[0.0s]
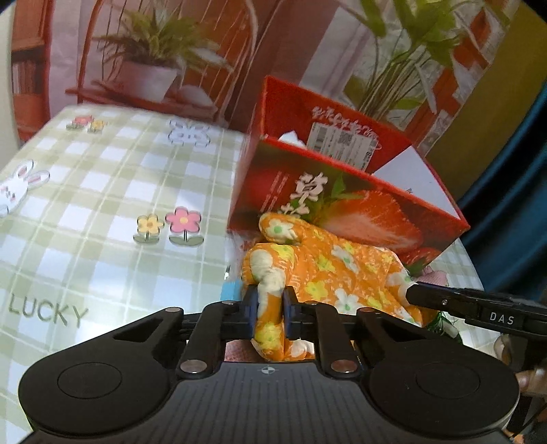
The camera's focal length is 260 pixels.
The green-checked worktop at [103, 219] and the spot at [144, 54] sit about 39.8 centimetres from each other.
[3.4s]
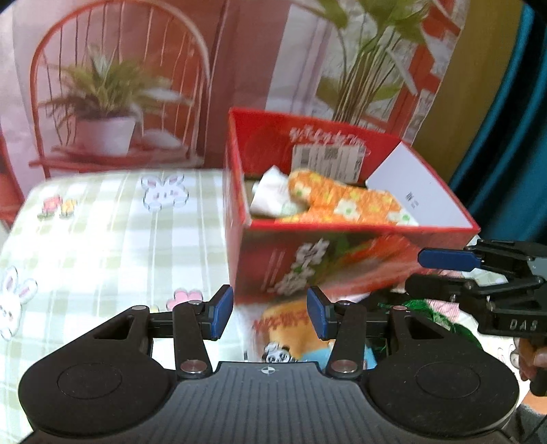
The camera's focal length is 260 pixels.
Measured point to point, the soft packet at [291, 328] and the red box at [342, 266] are 7.8 centimetres apart.
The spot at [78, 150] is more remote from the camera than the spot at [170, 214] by 8.5 centimetres.
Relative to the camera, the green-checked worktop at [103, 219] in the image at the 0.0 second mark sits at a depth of 24.3 centimetres.
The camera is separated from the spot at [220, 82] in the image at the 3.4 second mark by 40.1 centimetres.
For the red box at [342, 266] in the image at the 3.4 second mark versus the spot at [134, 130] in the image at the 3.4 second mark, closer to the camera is the red box at [342, 266] in the image at the 3.4 second mark.
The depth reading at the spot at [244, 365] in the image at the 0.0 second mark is 6.1 centimetres.
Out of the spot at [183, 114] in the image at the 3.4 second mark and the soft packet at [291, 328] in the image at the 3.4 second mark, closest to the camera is the soft packet at [291, 328] in the image at the 3.4 second mark.
